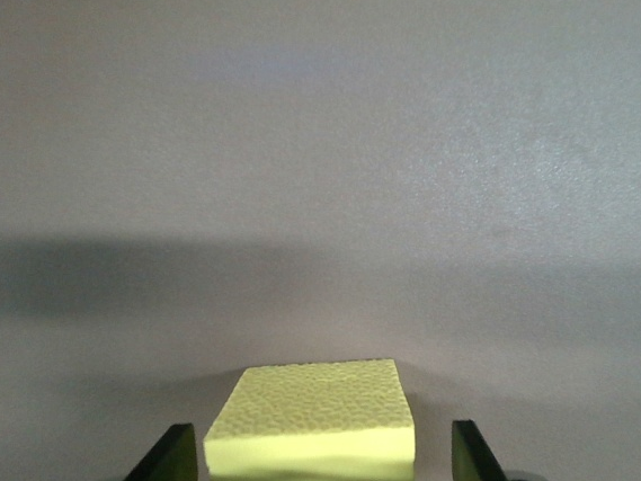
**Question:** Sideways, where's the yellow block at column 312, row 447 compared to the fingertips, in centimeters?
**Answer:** 0.1 cm left

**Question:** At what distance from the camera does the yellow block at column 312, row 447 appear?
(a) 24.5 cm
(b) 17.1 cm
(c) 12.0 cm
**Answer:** c

